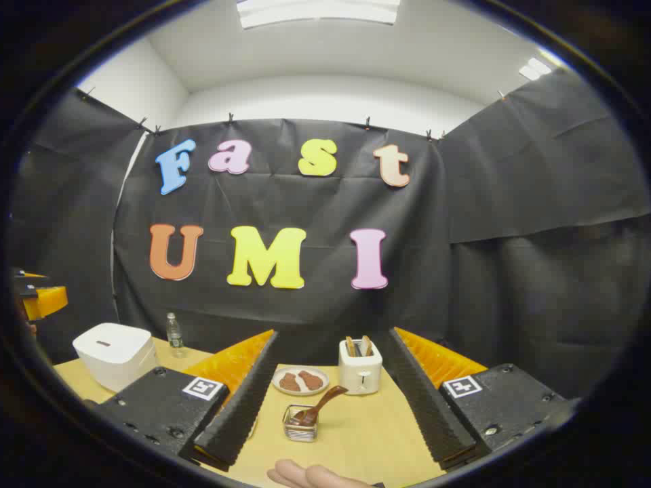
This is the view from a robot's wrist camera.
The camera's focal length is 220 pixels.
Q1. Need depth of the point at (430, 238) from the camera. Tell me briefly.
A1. 39.1 inches or so.

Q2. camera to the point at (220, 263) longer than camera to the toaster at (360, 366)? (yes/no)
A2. Yes

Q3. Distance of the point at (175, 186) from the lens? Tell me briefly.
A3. Somewhere near 35.2 inches.

